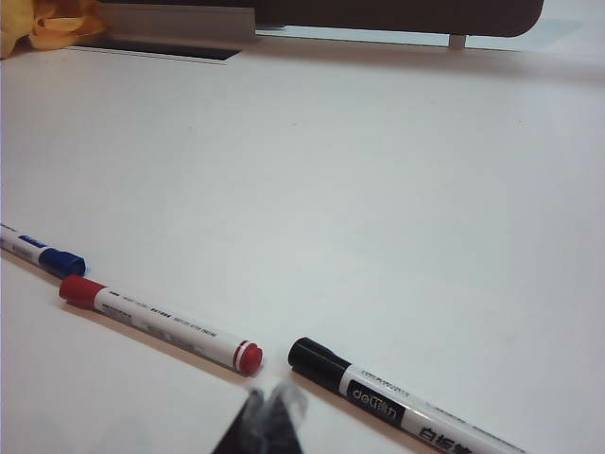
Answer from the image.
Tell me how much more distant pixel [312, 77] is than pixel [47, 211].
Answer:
215 millimeters
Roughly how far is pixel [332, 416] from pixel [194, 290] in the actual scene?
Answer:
123 millimeters
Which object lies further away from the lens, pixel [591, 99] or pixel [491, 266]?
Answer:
pixel [591, 99]
